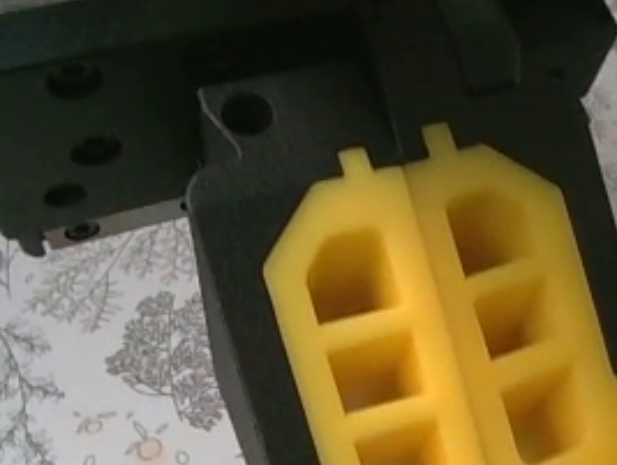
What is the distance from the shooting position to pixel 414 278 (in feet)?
0.358

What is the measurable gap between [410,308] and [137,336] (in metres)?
0.293

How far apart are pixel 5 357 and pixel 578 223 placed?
12.58 inches

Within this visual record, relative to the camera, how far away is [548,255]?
0.113 m

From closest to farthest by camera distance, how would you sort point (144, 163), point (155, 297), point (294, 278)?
point (294, 278) < point (144, 163) < point (155, 297)

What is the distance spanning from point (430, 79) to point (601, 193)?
0.027 m

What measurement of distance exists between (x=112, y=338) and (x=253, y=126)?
0.931 ft

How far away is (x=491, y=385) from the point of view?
0.357 feet

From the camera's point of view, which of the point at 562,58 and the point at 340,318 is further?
the point at 562,58

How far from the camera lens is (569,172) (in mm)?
116

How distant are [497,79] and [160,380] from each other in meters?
0.278

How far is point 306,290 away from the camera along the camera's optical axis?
10.8cm

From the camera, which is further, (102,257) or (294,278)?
(102,257)

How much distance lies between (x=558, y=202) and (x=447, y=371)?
27 millimetres

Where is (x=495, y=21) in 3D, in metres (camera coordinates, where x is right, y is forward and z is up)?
(0.025, 0.119, 0.028)

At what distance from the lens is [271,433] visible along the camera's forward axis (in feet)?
0.340

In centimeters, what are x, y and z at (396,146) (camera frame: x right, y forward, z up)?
(1.1, 11.4, 1.1)

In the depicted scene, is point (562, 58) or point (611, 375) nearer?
point (611, 375)

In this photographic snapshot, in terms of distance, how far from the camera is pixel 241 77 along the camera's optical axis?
0.123 metres

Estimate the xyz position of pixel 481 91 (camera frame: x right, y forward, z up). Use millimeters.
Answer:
(23, 116, 18)

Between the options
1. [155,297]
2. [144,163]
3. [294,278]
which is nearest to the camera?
[294,278]

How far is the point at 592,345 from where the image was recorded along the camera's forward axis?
0.366 ft

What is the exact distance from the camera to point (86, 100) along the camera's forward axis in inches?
4.65
